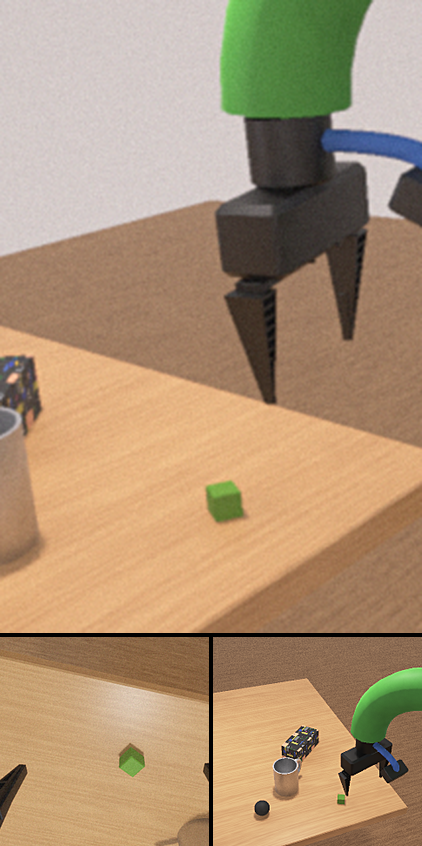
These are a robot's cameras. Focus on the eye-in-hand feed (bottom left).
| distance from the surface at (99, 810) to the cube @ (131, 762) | 11 cm. |
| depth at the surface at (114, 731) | 26 cm. |
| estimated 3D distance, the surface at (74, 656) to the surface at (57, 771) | 95 cm. |
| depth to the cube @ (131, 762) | 25 cm. |
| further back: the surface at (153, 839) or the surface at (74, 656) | The surface at (74, 656). |
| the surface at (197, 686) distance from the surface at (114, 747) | 103 cm. |
